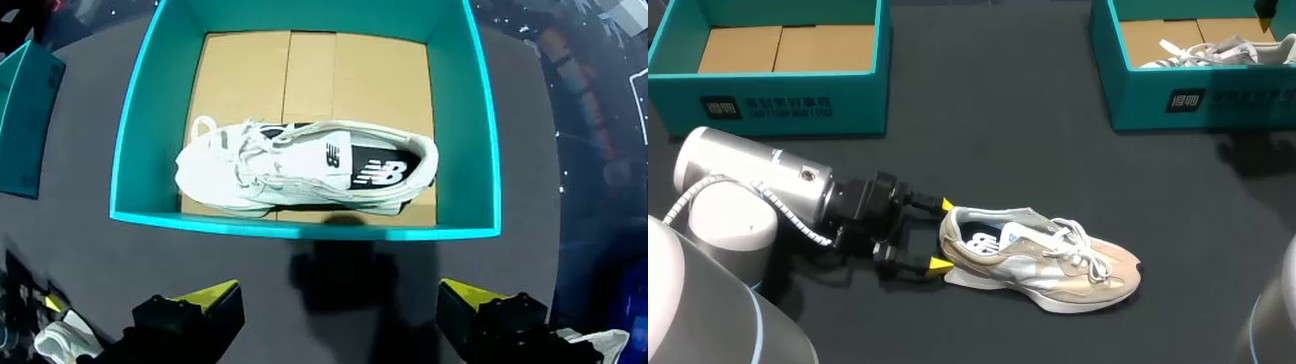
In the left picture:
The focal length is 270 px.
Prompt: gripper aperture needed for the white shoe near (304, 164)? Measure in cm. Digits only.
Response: 7.9

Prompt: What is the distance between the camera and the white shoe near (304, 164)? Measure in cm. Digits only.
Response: 24.7

